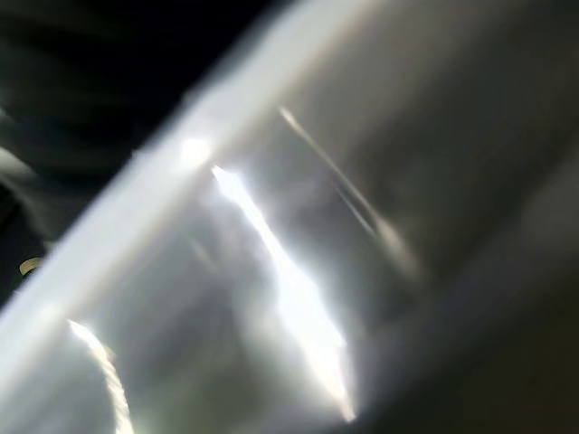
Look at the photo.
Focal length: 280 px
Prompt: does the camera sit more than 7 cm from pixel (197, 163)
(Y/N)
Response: Y

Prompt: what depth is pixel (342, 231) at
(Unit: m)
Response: 0.120 m

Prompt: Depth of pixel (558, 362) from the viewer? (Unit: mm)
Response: 103 mm

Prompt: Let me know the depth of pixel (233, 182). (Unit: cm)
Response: 13.4 cm

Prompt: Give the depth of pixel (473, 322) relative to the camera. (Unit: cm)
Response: 10.8 cm

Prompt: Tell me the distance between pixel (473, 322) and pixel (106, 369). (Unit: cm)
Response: 16.1 cm

